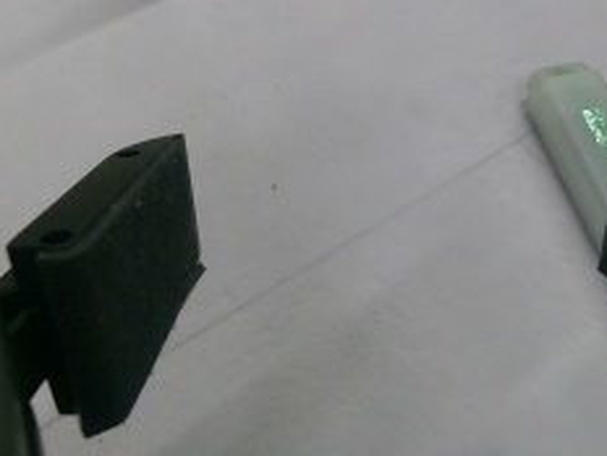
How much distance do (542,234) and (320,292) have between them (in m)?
0.067

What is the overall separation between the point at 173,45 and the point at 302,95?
0.174 feet

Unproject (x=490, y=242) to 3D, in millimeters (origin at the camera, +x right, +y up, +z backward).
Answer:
(54, -4, -160)

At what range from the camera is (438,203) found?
0.553ft

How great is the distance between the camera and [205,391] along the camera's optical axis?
0.147m

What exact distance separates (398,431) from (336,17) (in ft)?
0.486

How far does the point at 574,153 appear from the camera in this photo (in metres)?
0.161

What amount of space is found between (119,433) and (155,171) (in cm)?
8.0

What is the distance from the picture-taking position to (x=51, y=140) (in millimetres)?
193

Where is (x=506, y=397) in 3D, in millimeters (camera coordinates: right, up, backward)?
(51, -43, -139)

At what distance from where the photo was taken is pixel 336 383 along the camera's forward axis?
14.5 centimetres

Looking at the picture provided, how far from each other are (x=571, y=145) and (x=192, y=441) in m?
0.133

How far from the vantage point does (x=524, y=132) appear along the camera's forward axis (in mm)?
178

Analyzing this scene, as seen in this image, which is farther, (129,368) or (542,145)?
(542,145)

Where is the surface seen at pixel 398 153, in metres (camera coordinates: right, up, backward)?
(0.031, 0.024, -0.179)

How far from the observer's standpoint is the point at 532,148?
175mm

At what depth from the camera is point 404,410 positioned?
0.460 ft

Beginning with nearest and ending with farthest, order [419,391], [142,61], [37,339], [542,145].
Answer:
[37,339], [419,391], [542,145], [142,61]

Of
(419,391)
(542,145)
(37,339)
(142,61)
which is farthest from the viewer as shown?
(142,61)

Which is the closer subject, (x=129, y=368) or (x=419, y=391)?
(x=129, y=368)

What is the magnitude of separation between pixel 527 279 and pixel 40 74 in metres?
0.176

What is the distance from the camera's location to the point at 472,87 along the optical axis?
189mm
